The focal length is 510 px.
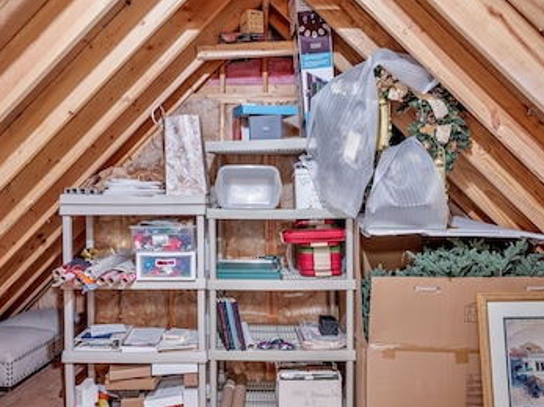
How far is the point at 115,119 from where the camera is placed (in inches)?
102

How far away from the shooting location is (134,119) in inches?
114

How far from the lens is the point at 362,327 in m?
2.60

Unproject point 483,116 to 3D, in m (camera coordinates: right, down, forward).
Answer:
(0.82, -0.33, 2.05)

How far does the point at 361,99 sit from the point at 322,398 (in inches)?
60.2

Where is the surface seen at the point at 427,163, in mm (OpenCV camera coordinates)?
(687, -175, 2336)

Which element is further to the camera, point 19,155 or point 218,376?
point 218,376

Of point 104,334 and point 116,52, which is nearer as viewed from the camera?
point 116,52

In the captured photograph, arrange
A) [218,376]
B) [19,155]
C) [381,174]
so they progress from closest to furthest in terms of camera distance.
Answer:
1. [19,155]
2. [381,174]
3. [218,376]

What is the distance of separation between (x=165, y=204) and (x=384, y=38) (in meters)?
1.33

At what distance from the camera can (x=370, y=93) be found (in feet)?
7.59

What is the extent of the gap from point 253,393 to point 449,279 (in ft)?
4.31

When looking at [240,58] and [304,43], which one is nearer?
[304,43]

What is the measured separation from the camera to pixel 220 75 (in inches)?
127

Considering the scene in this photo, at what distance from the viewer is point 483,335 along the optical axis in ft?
7.87

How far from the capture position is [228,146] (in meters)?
2.65

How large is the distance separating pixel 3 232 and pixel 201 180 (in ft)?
3.32

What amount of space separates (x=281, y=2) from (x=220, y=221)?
1.33 meters

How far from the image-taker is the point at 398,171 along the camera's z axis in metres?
2.39

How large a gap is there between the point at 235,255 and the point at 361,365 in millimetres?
1058

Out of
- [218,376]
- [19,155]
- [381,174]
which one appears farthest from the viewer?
[218,376]

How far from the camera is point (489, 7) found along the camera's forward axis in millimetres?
1753

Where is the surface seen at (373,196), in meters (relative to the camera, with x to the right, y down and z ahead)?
(0.47, -0.03, 2.43)
